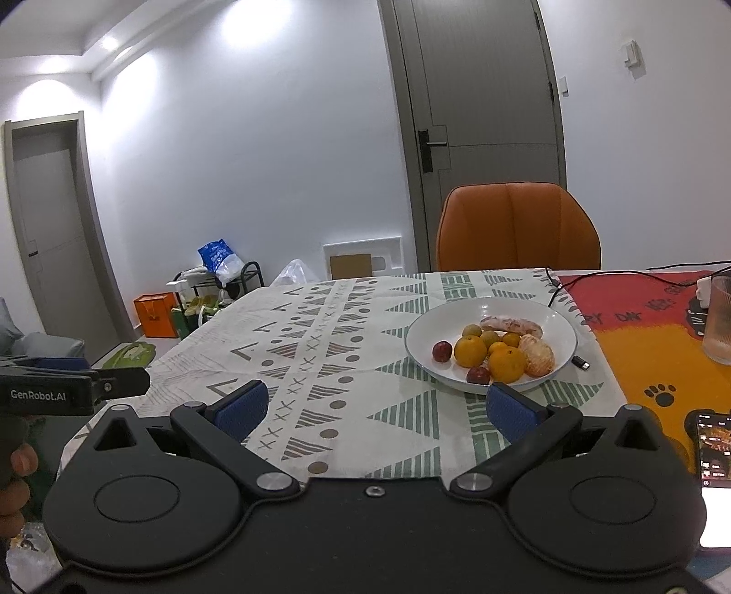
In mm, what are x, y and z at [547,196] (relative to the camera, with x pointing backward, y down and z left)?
(-866, -304, -496)

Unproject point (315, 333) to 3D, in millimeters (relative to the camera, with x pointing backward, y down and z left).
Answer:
(-517, 49, 92)

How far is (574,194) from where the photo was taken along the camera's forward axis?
1.53 m

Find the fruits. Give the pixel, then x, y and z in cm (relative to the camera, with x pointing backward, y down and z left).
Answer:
[495,348], at (-37.8, 5.5, -13.9)

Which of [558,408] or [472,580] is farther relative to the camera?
[558,408]

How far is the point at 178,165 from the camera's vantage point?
76.79 inches

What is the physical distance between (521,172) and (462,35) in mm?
848

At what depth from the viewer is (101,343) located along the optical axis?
2.16 m

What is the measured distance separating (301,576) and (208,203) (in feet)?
7.84

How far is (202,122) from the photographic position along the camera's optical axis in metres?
1.81

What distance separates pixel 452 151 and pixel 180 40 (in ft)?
6.78

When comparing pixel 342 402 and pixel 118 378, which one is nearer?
pixel 118 378

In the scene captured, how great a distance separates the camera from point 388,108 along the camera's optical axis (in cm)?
164.0

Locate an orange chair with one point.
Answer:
(516, 229)

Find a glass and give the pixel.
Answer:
(721, 320)

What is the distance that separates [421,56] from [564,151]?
3.073 ft

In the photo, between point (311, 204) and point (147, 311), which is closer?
point (311, 204)

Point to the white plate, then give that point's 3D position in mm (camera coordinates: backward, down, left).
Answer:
(425, 329), at (-443, 36, -65)

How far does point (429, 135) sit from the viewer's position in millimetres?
1664

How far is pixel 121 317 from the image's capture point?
7.561 feet

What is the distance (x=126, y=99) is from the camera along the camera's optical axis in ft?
5.83

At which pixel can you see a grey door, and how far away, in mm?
[480,114], 1570 mm

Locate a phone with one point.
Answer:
(713,448)
